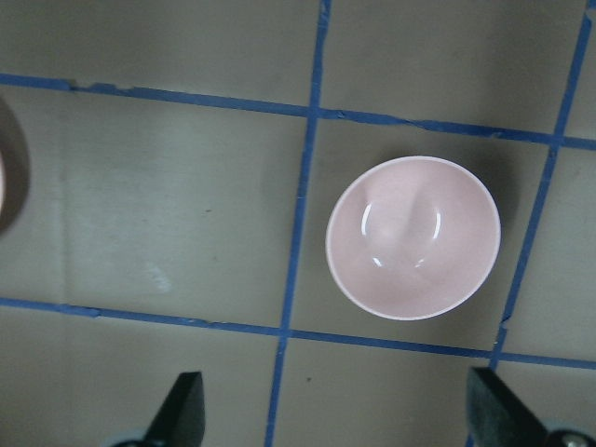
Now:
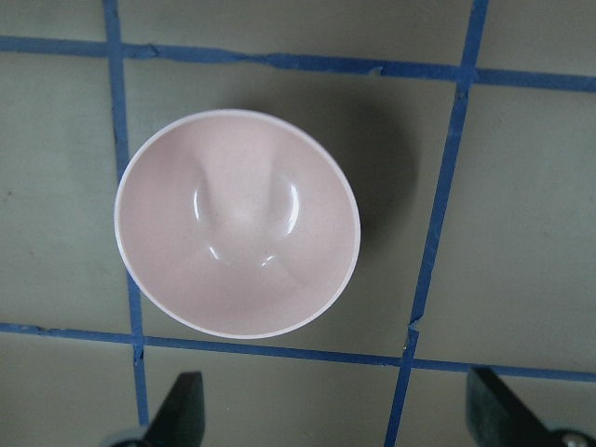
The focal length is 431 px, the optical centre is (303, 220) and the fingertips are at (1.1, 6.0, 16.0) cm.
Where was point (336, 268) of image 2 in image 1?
[467, 276]
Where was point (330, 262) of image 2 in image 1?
[461, 271]
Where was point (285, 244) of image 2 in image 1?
[419, 256]
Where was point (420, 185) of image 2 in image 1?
[518, 216]
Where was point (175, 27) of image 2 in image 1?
[359, 99]
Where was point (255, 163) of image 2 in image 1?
[404, 194]
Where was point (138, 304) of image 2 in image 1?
[290, 303]
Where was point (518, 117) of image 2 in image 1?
[590, 170]
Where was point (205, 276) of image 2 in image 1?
[361, 274]
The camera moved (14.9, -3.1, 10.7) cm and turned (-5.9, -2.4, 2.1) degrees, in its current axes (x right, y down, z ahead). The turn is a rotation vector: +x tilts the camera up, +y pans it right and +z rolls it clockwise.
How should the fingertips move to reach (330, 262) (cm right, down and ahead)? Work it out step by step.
Same point in image 1: (461, 271)
Lens distortion: small
Corrected for the turn = (461, 271) rotated by (5.9, 2.4, -2.1) degrees = (482, 221)
Disparity in x = 482 - 330 = 152 px
Pixels from centre = 482 - 303 = 179 px
Depth = (focal length · move right - pixels from centre · move ahead) / disparity = (431 · 14.9 - 179 · 10.7) / 152 = (6421.9 - 1915.3) / 152 = 4506.6 / 152 = 29.6 cm
Right of the camera = (x - centre x) · depth / focal length = (330 - 303) · 29.6 / 431 = 1.9 cm
Down from the camera = (y - centre y) · depth / focal length = (262 - 220) · 29.6 / 431 = 2.9 cm
Offset = (right, down, depth) - fingertips = (1.9, 2.9, 29.6) - (1.1, 6.0, 16.0) = (0.8, -3.1, 13.6) cm
If I closed now, would that point be between the fingertips? no
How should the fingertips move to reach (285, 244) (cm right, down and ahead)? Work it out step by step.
Same point in image 1: (419, 256)
Lens distortion: small
Corrected for the turn = (419, 256) rotated by (5.9, 2.4, -2.1) degrees = (439, 207)
Disparity in x = 439 - 285 = 154 px
Pixels from centre = 439 - 303 = 136 px
Depth = (focal length · move right - pixels from centre · move ahead) / disparity = (431 · 14.9 - 136 · 10.7) / 154 = (6421.9 - 1455.2) / 154 = 4966.7 / 154 = 32.3 cm
Right of the camera = (x - centre x) · depth / focal length = (285 - 303) · 32.3 / 431 = -1.3 cm
Down from the camera = (y - centre y) · depth / focal length = (244 - 220) · 32.3 / 431 = 1.8 cm
Offset = (right, down, depth) - fingertips = (-1.3, 1.8, 32.3) - (1.1, 6.0, 16.0) = (-2.4, -4.2, 16.3) cm
If I closed now, would that point be between the fingertips? no
